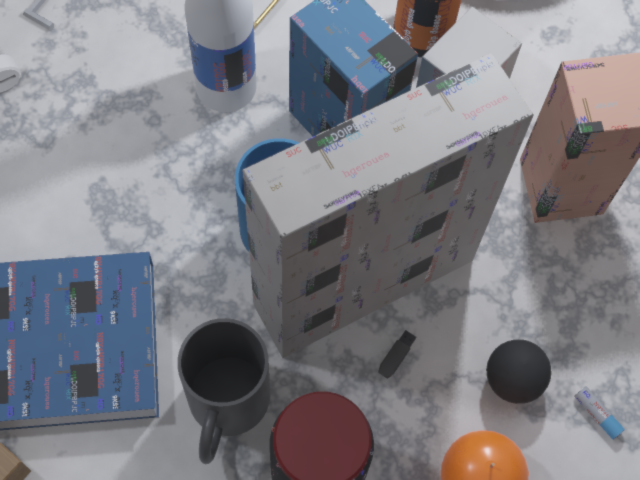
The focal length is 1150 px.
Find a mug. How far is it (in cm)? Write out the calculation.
Position in the image: (224, 376)
Endpoints: (186, 397), (268, 377)
Span in the image = sqrt((268 - 186)^2 + (397 - 377)^2) = 84 px
Physical span: about 6.8 cm
Distance from the camera = focal length * physical span / span in the image = 1150 * 6.8 / 84 = 93.1 cm
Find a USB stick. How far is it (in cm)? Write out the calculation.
Position in the image: (396, 355)
Endpoints: (382, 375), (410, 334)
Span in the image = sqrt((410 - 382)^2 + (375 - 334)^2) = 50 px
Physical span: about 4.6 cm
Distance from the camera = focal length * physical span / span in the image = 1150 * 4.6 / 50 = 105.8 cm
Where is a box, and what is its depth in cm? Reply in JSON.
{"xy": [380, 202], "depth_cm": 80.5}
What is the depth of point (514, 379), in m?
0.98
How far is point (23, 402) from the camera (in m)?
0.98
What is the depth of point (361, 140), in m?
0.80
